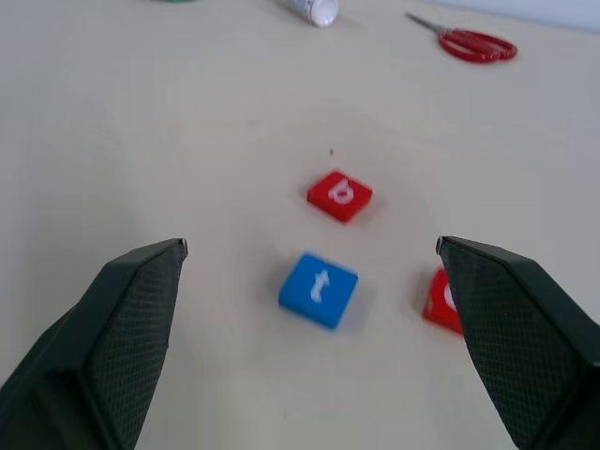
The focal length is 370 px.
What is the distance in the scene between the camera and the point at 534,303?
0.065m

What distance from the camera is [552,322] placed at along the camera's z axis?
61 millimetres

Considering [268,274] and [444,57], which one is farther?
[444,57]

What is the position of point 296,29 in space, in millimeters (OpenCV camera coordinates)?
(2, -225, 424)

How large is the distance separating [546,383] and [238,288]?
0.144 m

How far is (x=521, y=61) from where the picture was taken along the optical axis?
411 millimetres

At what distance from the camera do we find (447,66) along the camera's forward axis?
0.386 metres

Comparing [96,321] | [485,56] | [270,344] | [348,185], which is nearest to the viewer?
[96,321]

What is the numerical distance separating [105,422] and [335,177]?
0.198m

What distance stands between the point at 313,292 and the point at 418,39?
1.250 feet

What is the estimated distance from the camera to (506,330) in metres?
0.073

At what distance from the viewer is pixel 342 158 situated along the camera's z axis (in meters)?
0.264

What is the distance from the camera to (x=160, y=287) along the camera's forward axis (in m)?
0.085

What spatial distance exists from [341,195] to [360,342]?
3.65 inches

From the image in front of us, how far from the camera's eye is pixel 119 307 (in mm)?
64

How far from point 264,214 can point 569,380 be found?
0.180 metres

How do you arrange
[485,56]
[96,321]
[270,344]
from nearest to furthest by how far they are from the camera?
[96,321] → [270,344] → [485,56]

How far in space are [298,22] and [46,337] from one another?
46.2 centimetres

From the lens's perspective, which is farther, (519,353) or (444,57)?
(444,57)

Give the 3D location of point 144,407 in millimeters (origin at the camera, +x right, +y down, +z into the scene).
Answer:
(-30, 37, 74)

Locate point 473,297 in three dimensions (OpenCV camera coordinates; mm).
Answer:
(42, 17, 86)

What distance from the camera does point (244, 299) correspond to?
0.603 ft
